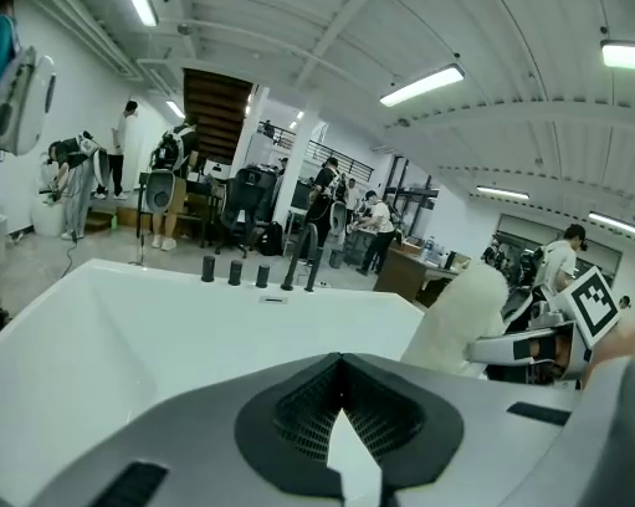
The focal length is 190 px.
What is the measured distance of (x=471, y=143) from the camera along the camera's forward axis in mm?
2381

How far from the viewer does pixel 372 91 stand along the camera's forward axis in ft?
7.830

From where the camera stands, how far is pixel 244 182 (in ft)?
7.235

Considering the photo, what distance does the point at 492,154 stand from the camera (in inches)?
89.30

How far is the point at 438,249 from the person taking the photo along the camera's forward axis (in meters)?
1.287

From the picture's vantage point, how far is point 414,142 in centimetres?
333.4

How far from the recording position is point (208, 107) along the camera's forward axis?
2979 millimetres

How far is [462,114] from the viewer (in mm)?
1874

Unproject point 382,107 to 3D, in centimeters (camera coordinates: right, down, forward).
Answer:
(106.5, -259.1, 271.3)

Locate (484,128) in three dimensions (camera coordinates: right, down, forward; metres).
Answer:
(2.389, -1.914, 1.858)

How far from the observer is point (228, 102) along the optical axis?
2966mm
